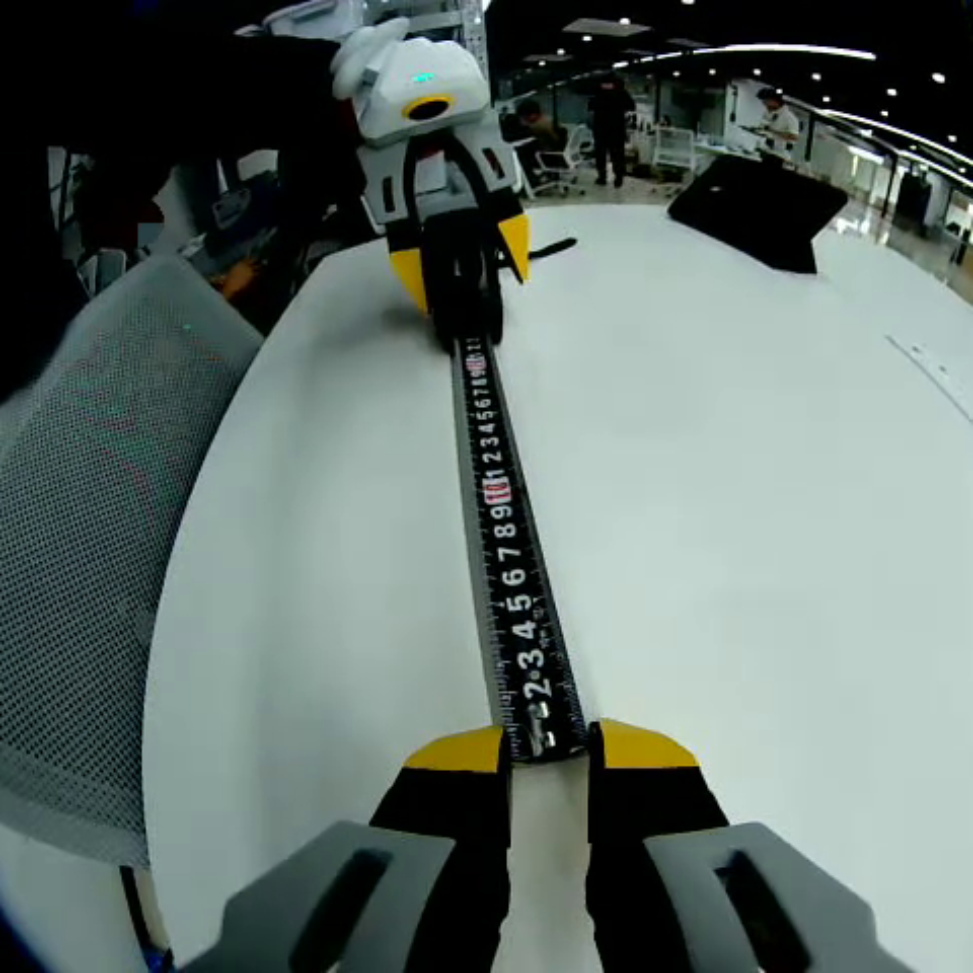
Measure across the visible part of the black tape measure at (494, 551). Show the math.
True span ≈ 2.6 cm
Edges: (471, 558), (538, 541)
Span in pixels = √((538 - 471)² + (558 - 541)²) = 69 px
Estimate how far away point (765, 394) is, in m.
0.220
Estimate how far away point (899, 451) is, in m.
0.194
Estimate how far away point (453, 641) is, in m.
0.146
